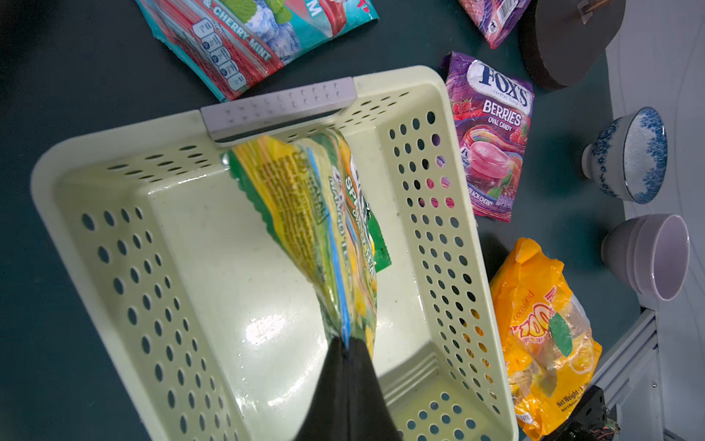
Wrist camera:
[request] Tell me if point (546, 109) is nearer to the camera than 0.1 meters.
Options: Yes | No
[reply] No
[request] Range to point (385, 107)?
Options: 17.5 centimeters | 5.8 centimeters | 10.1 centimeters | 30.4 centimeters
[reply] 17.5 centimeters
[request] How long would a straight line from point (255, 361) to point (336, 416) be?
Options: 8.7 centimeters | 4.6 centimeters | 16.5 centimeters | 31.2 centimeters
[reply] 16.5 centimeters
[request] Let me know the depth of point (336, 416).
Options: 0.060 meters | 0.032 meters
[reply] 0.060 meters
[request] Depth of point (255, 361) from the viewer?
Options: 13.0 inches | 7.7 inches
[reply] 7.7 inches
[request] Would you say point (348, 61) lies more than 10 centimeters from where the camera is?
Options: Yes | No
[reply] Yes
